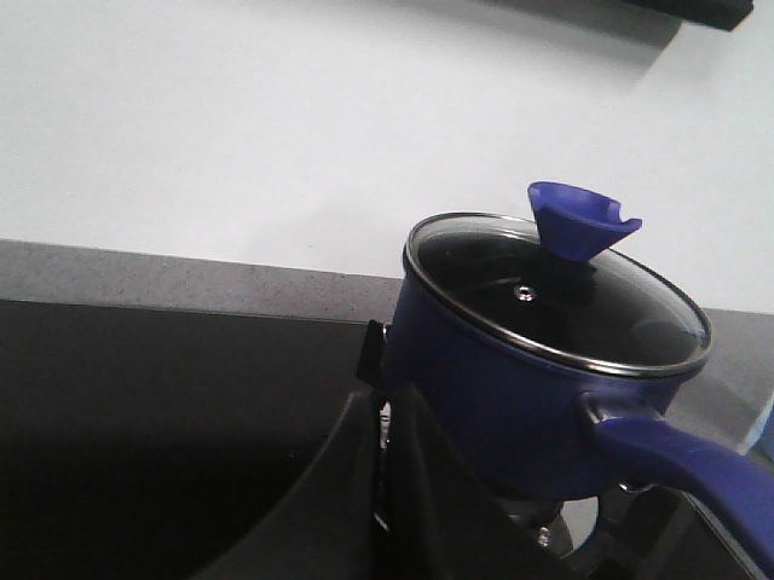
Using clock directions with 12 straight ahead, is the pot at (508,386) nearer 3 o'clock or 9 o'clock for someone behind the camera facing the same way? 3 o'clock
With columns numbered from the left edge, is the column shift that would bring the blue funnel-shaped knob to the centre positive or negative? Negative
